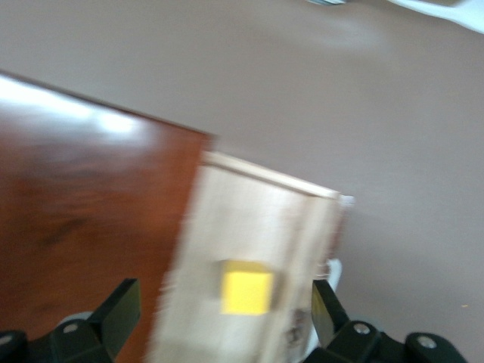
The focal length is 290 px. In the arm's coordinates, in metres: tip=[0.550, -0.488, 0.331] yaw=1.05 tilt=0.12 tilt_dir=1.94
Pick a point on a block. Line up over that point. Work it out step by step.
Block: pixel (246, 292)
Spot straight below the gripper: (224, 233)
Error right in the picture ≈ 0.025 m
Error up in the picture ≈ -0.066 m
Picture right, in the arm's axes = (cos(yaw), sin(yaw)) = (cos(1.05), sin(1.05)) = (0.498, 0.867)
Picture up, in the arm's axes = (-sin(yaw), cos(yaw)) = (-0.867, 0.498)
Move = error right * picture right + error up * picture up = 0.025 * (0.498, 0.867) + (-0.066) * (-0.867, 0.498) = (0.070, -0.011) m
Target = tip + move = (0.550, -0.488) + (0.070, -0.011) = (0.620, -0.499) m
Length of the move = sqrt(0.070^2 + (-0.011)^2) = 0.071 m
Lined up to begin with (within 0.02 m)? 0.071 >= 0.02, so no
